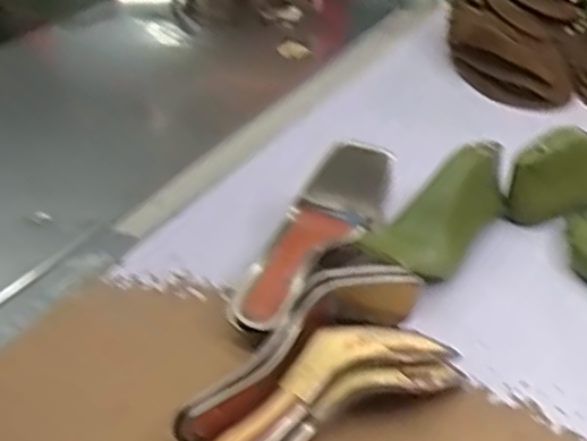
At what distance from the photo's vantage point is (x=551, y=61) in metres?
1.00

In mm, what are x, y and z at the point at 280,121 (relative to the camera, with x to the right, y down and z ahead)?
(-13, -117, 933)

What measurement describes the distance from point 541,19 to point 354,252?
543 millimetres

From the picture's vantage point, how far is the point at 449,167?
0.73 metres

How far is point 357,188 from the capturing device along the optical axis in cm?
71.3

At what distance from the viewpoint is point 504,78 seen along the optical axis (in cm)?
103.0

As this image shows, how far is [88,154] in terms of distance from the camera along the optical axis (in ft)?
4.12

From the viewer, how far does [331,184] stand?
71.3cm

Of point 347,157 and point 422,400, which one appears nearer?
point 422,400

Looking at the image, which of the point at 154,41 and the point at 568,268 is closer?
the point at 568,268

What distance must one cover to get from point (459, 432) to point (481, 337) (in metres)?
0.12

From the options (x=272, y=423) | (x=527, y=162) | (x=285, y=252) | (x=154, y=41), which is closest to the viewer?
(x=272, y=423)

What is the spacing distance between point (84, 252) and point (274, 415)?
283 mm

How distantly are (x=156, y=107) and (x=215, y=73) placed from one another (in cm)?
11.7

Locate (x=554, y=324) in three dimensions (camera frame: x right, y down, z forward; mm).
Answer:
(233, 92, 651)

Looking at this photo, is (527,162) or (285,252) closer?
(285,252)

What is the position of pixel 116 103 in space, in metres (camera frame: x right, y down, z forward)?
(-0.273, -0.179, 1.247)

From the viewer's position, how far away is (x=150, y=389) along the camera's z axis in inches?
24.27

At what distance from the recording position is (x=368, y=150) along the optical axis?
2.324 feet

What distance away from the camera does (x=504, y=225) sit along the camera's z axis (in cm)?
77.4

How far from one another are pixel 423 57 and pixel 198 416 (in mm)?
676

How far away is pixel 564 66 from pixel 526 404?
57.5cm

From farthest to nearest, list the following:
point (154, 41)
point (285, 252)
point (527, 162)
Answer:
1. point (154, 41)
2. point (527, 162)
3. point (285, 252)
